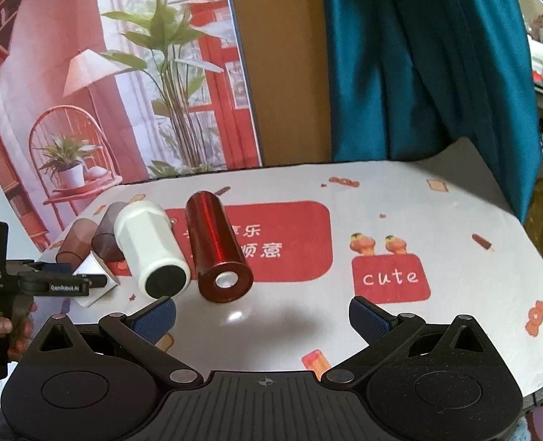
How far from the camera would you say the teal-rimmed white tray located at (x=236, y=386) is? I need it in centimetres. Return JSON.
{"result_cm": null}

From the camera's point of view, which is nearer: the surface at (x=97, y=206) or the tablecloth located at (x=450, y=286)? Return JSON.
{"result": "tablecloth located at (x=450, y=286)"}

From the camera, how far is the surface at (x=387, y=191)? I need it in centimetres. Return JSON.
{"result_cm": 44.4}

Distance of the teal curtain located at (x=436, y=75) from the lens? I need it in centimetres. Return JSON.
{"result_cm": 33.9}

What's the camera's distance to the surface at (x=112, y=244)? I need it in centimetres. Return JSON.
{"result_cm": 37.4}

